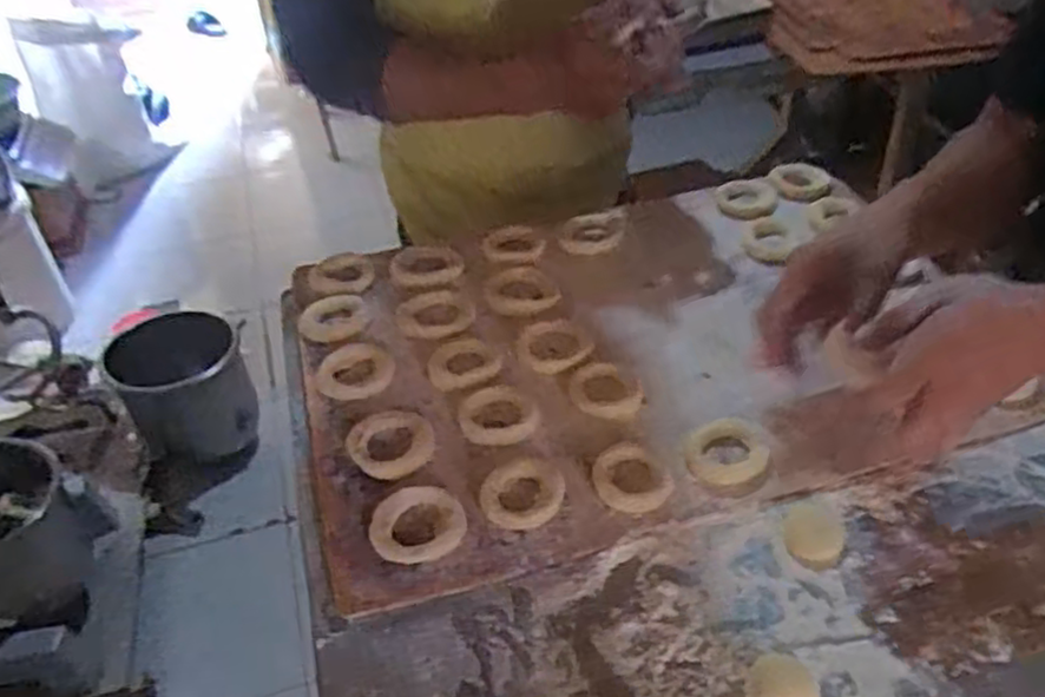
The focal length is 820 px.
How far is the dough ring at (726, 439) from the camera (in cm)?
62.6
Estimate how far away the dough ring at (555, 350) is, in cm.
70.7
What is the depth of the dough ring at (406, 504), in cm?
57.0
